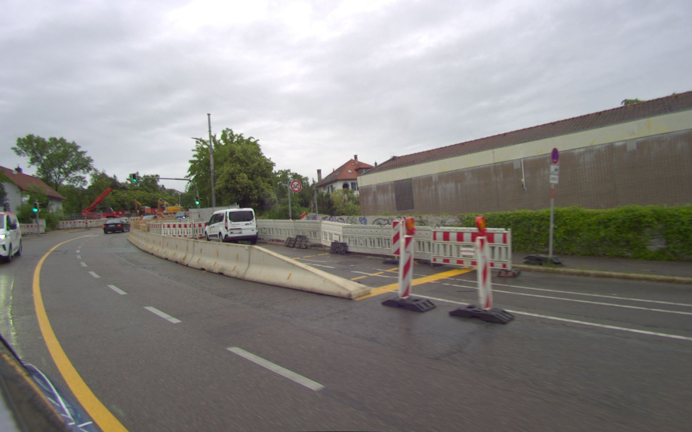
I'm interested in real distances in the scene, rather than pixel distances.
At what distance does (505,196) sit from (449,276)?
13542 millimetres

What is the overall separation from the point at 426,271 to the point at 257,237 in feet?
34.2

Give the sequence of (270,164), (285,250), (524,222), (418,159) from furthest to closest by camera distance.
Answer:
(270,164), (418,159), (285,250), (524,222)

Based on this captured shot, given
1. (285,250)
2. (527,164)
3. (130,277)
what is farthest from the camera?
(527,164)

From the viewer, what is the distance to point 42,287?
27.9 feet

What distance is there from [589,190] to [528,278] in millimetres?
12205

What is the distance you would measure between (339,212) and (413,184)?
28.2 m

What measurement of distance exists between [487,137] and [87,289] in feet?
83.8

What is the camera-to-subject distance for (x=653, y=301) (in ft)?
30.1

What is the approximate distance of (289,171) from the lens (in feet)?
233

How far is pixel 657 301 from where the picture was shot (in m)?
9.15

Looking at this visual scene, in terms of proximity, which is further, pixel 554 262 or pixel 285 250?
pixel 285 250

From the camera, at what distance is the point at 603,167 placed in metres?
17.4

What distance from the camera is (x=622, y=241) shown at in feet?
31.7

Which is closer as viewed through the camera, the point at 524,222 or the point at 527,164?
the point at 524,222

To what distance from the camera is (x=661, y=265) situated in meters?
8.33

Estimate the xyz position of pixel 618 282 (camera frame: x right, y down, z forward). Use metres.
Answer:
(5.89, 1.40, 7.63)

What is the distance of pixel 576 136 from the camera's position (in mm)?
18041

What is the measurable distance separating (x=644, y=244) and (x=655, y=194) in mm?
9417

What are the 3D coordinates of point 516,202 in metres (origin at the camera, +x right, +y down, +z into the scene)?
(9.81, -0.67, 20.09)

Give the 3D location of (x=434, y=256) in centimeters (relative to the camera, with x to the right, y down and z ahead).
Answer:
(269, 118, 1036)

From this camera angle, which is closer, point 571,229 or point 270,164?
point 571,229

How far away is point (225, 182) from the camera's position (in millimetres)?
32622
